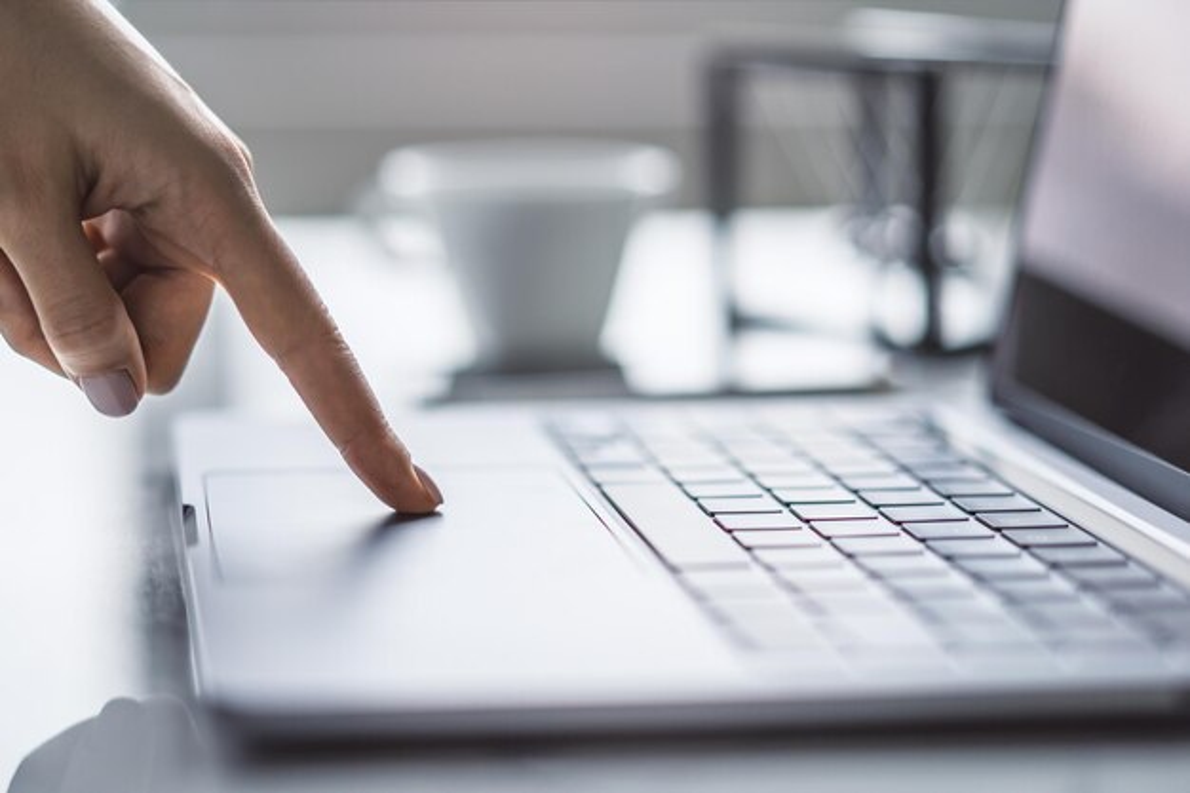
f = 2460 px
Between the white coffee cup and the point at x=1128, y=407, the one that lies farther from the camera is the white coffee cup.
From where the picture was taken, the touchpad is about 501 mm away.
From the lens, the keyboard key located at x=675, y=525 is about 510 mm away.
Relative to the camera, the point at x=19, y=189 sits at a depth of 511 mm.
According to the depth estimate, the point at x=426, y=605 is 452 mm from the camera.
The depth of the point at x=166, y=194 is 526 mm.
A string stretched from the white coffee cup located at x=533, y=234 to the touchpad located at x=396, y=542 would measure 320 mm.
